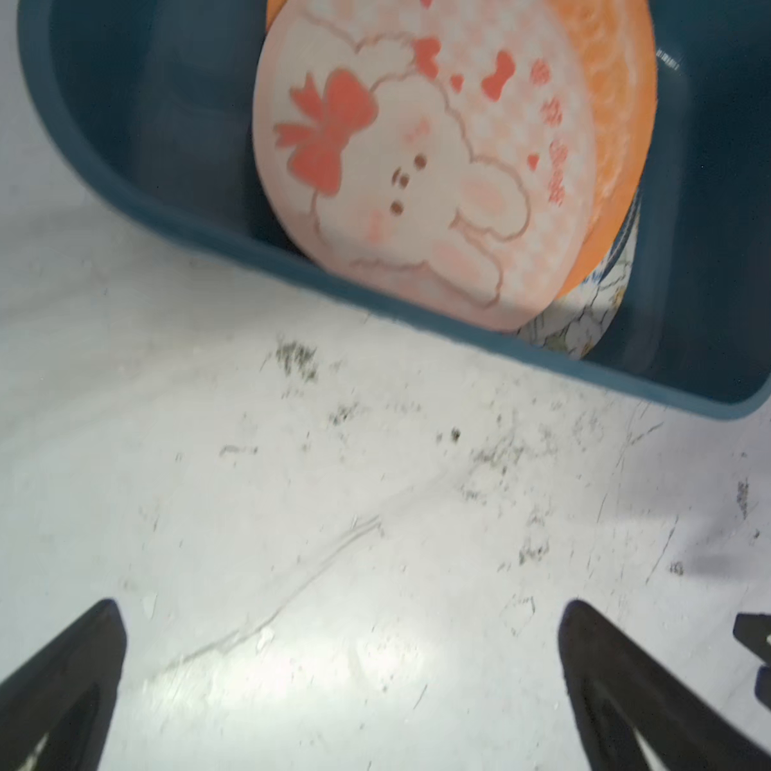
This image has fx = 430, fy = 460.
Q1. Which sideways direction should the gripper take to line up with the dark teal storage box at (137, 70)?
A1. left

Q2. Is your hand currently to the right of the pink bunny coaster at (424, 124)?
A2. no

